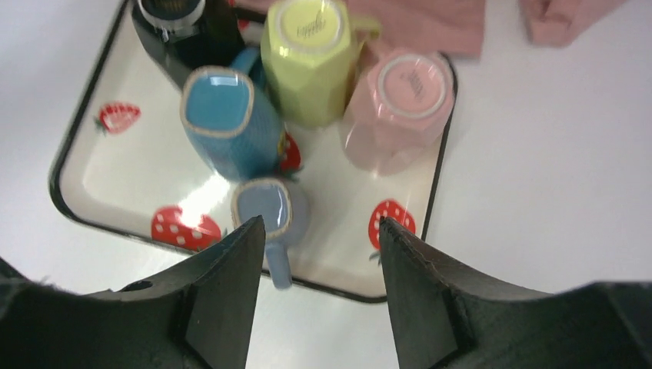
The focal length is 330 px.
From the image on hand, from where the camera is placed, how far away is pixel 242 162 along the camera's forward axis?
263mm

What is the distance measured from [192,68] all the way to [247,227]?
0.185 metres

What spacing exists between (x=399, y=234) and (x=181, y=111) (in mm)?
179

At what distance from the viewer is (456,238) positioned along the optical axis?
0.325 metres

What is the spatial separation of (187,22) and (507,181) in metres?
0.320

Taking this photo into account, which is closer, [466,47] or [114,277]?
[114,277]

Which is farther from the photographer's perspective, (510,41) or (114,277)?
(510,41)

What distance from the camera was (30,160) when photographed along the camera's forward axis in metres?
0.322

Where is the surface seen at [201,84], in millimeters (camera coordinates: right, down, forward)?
(-86, -71, 231)

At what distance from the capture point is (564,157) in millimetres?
343

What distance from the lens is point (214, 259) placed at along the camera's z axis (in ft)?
0.309

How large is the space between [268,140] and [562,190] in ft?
0.983

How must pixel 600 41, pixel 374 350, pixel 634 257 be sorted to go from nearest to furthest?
pixel 374 350
pixel 634 257
pixel 600 41

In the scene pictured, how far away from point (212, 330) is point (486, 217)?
0.313 meters

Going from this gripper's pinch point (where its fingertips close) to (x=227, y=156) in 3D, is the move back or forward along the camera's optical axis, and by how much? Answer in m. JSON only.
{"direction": "forward", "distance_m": 0.101}

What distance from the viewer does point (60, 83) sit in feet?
1.099

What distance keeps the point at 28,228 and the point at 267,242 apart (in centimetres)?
25.1

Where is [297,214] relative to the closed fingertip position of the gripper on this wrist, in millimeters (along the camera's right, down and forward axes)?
(-18, 5, 103)

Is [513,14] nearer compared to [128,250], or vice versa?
[128,250]

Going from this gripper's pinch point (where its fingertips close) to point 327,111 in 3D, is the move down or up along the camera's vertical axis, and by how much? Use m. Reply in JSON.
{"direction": "up", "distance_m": 0.084}

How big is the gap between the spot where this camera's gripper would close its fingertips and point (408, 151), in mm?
136

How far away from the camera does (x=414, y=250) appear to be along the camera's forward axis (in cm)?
10.2

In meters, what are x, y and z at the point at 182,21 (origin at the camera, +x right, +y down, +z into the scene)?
(-0.098, -0.114, 0.229)

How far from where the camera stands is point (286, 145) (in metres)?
0.325

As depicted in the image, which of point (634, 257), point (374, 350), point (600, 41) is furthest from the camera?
point (600, 41)

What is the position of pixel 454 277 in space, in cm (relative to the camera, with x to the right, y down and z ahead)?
(3.1, 2.2, 8.0)

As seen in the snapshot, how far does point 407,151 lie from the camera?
0.839 feet
